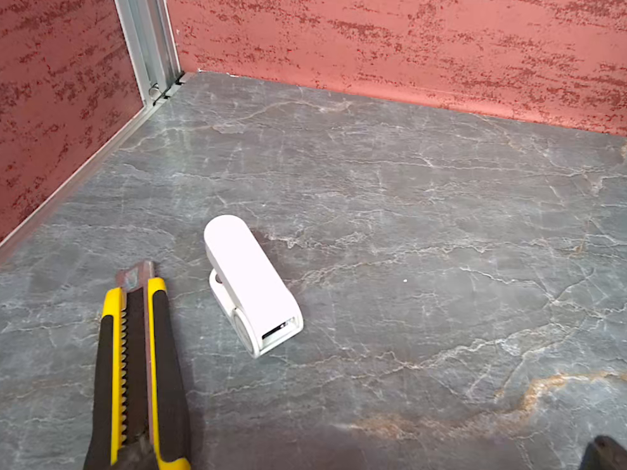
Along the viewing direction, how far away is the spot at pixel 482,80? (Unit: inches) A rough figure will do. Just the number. 16
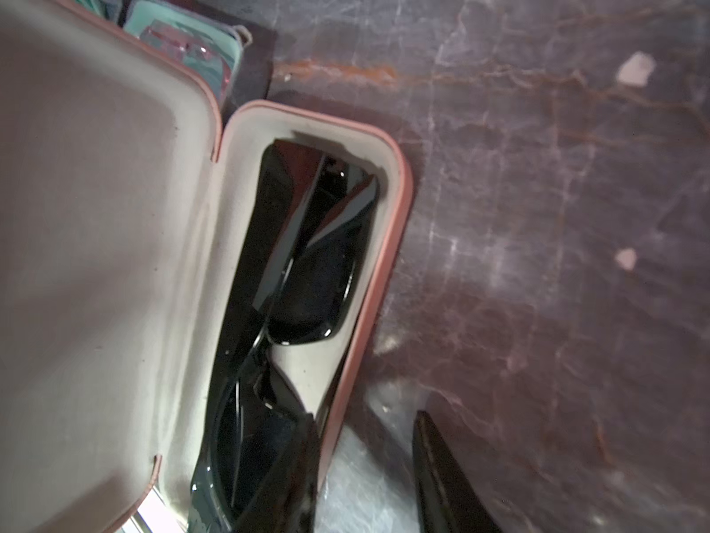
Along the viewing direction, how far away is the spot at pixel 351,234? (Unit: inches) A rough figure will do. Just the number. 4
